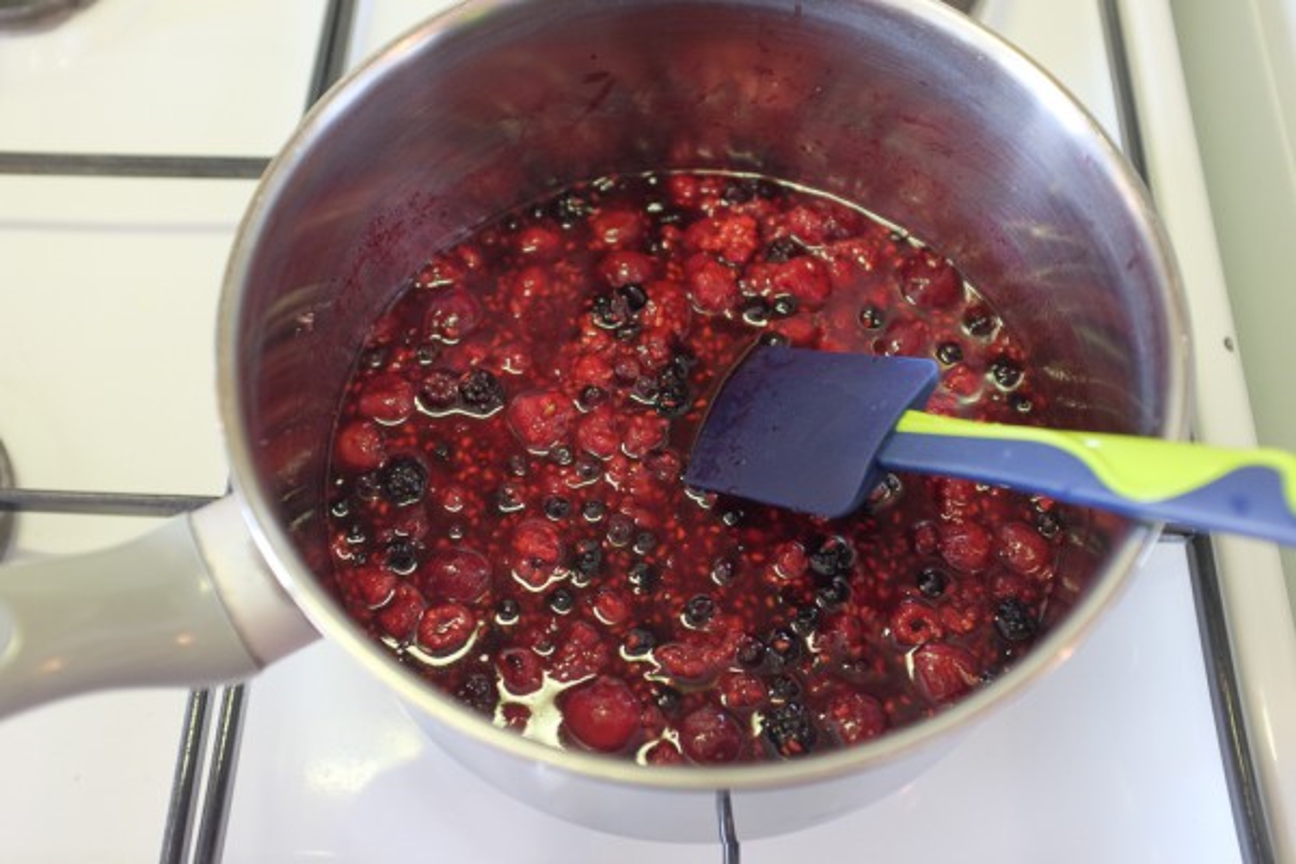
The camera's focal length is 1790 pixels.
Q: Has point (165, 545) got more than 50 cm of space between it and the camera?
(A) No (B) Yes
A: A
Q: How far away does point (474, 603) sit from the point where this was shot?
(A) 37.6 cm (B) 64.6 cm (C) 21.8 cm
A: A
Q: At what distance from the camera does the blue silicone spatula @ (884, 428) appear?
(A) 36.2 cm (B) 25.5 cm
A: A
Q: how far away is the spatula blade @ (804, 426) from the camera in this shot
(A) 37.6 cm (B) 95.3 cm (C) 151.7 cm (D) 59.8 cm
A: A
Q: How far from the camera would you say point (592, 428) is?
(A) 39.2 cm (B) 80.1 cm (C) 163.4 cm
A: A
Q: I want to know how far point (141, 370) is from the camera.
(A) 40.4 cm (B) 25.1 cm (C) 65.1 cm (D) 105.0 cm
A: A
